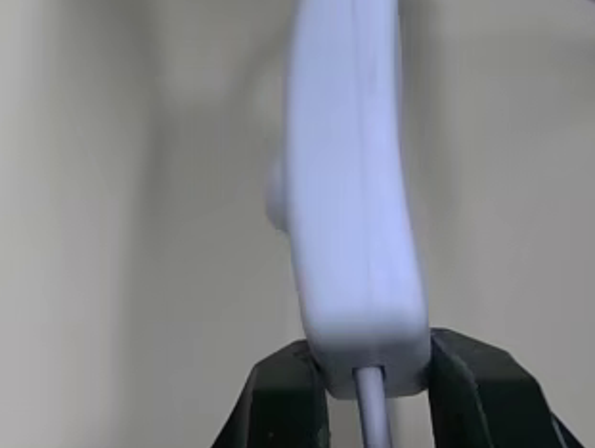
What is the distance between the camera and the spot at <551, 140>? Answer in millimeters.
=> ~185 mm
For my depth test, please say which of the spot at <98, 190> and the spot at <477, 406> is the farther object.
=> The spot at <98, 190>
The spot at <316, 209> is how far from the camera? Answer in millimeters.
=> ~89 mm
